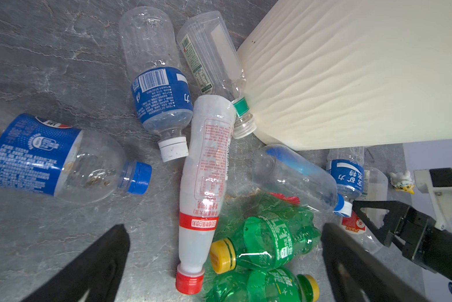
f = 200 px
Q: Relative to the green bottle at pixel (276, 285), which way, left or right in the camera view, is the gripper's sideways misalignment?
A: Left.
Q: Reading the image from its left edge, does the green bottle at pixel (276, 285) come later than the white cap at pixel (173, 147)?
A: Yes.
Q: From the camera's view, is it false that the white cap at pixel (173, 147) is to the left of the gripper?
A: No.
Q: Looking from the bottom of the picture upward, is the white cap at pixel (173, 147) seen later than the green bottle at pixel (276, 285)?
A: Yes.
